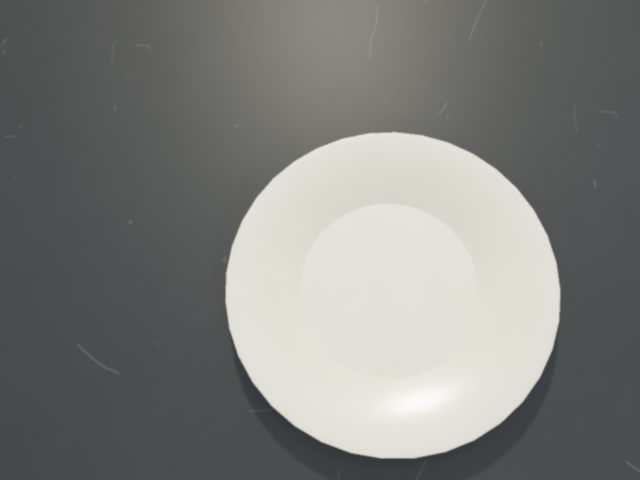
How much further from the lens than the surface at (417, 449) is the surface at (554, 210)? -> 1.7 in, approximately.
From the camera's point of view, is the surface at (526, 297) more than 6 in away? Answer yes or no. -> Yes.
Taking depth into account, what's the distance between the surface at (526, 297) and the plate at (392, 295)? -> About 2.4 in apart.
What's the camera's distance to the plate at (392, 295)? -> Somewhere near 10.6 in.
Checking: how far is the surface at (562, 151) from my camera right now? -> It's about 11.4 in away.
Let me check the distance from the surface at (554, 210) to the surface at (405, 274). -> About 3.2 in apart.
